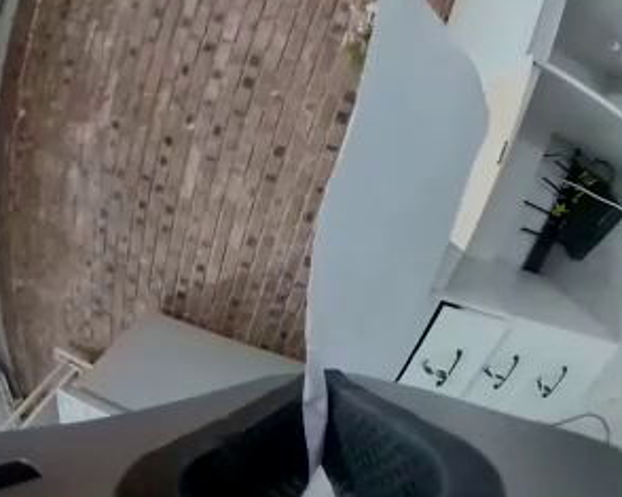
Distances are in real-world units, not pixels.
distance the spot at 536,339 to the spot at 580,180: 70.9 centimeters.
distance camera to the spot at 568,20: 65.5 centimeters.
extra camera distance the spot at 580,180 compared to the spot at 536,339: 25.6 centimeters.
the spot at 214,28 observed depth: 101.4 centimeters.
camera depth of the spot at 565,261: 108.3 centimeters.
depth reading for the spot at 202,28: 101.6 centimeters.
